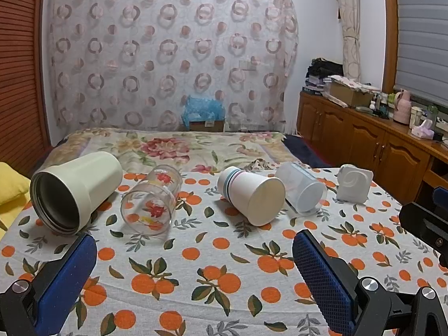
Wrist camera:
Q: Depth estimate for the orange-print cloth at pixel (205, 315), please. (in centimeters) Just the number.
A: 19.8
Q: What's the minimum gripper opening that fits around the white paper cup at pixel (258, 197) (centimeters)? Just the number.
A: 5.8
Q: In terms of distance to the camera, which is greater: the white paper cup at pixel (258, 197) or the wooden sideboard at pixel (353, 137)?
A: wooden sideboard
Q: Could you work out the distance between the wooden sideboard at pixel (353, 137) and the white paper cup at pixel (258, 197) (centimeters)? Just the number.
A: 163.7
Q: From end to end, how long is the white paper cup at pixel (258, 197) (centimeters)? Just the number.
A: 9.9
